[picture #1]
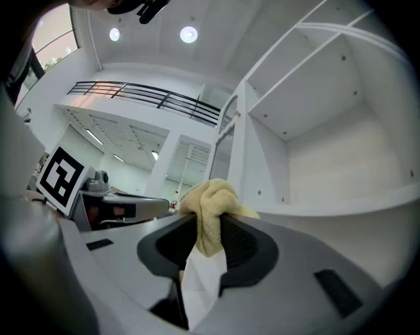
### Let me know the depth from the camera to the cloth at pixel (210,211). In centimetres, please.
10.0 cm.

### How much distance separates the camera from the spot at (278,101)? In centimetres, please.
24.1 cm.

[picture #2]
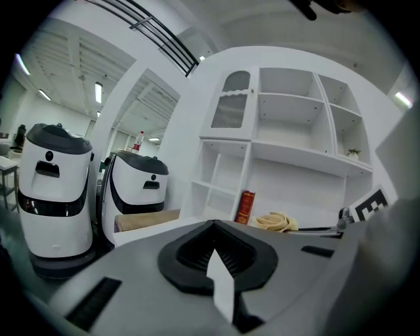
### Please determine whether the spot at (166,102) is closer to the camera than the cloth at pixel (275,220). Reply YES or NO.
NO.

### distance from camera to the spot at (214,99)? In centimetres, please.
57.0 cm.

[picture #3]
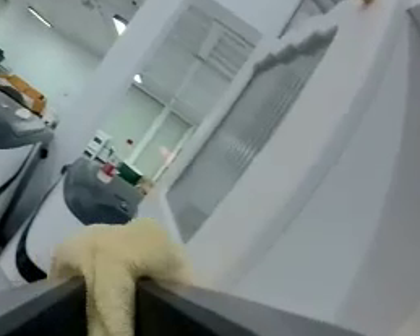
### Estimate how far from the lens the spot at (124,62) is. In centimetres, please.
144.4 cm.

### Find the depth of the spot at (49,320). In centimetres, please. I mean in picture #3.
6.3 cm.

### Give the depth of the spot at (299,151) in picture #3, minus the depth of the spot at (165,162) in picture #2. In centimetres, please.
-108.0 cm.

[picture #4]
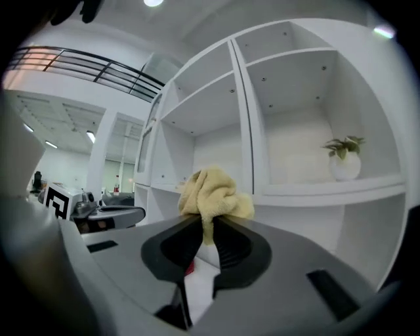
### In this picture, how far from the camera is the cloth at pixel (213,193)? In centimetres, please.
10.7 cm.

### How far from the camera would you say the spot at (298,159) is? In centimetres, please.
27.6 cm.

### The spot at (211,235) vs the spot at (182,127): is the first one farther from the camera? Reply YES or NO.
NO.

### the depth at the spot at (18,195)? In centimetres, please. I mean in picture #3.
117.3 cm.

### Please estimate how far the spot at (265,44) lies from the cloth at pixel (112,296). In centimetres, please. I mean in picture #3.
41.2 cm.

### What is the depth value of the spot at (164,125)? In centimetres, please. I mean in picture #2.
338.1 cm.

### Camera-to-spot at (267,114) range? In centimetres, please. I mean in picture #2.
59.1 cm.

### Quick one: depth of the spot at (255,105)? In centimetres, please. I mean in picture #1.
28.6 cm.

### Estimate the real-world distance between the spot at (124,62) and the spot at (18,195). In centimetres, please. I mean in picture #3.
110.6 cm.

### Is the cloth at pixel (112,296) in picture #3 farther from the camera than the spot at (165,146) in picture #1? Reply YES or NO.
NO.

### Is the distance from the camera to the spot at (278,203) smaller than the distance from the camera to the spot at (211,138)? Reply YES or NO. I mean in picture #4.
YES.

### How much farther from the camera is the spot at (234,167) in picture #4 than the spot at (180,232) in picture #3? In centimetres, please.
19.0 cm.

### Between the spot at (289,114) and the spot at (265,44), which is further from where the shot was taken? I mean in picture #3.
The spot at (265,44).

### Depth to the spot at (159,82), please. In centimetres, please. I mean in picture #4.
196.7 cm.

